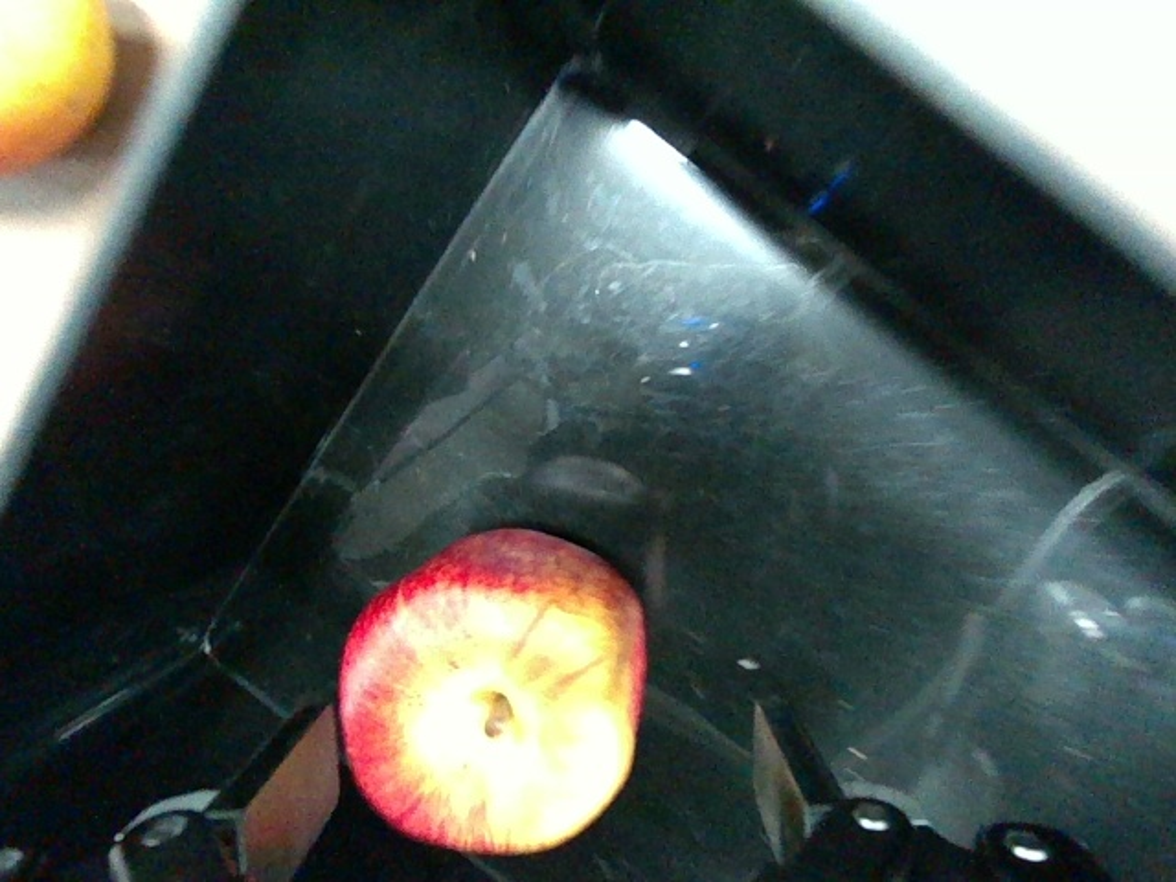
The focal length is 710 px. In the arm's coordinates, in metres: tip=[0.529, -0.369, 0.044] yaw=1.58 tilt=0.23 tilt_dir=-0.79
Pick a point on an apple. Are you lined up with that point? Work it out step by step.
Apple: pixel (491, 675)
Spot straight below the gripper: (549, 718)
Error right in the picture ≈ -0.010 m
Error up in the picture ≈ 0.017 m
Picture right, in the arm's axes = (cos(yaw), sin(yaw)) = (cos(1.58), sin(1.58)) = (-0.009, 1.000)
Picture up, in the arm's axes = (-sin(yaw), cos(yaw)) = (-1.000, -0.009)
Move = error right × picture right + error up × picture up = -0.010 × (-0.009, 1.000) + 0.017 × (-1.000, -0.009) = (-0.017, -0.010) m
Target = tip + move = (0.529, -0.369) + (-0.017, -0.010) = (0.512, -0.379) m
Length of the move = √((-0.017)² + (-0.010)²) = 0.01972 m
Lined up (within 0.02 m)? 0.01972 < 0.02, so yes
